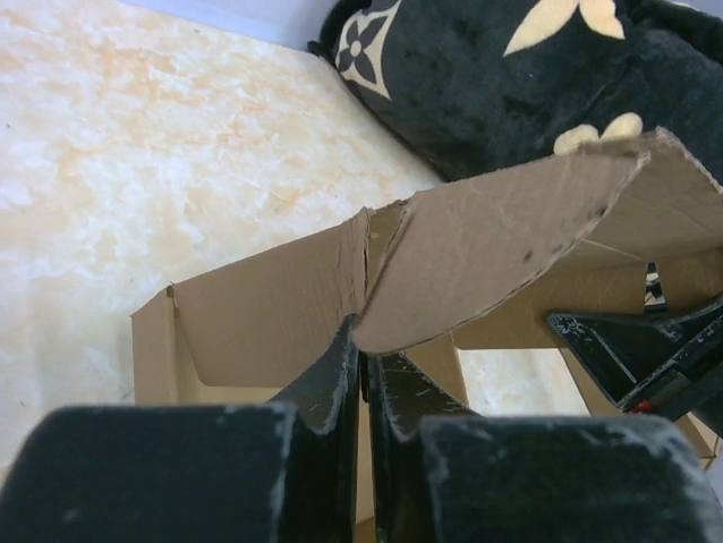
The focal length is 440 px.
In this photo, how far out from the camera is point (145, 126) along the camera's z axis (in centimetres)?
42.7

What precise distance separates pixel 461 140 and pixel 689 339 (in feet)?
1.223

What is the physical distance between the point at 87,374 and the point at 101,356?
15 millimetres

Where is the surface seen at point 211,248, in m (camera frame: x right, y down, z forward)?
(-0.138, -0.021, 0.408)

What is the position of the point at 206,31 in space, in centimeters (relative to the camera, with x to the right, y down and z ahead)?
(-18.6, -28.9, 53.0)

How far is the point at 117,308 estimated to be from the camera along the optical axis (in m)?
0.341

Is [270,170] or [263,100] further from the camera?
[263,100]

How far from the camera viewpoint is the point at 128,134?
1.354 ft

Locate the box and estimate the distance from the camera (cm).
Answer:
(486,237), 10.6 cm

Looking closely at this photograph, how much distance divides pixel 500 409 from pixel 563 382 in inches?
5.94

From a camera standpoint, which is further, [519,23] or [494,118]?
[494,118]

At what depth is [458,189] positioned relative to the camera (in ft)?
0.376

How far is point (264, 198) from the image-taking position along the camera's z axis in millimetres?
467

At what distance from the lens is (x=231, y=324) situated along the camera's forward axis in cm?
22.3

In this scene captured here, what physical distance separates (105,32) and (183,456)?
1.804 feet

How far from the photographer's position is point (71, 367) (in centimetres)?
30.8

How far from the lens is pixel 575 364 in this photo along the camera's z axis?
0.630 metres

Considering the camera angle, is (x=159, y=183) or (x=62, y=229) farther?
(x=159, y=183)
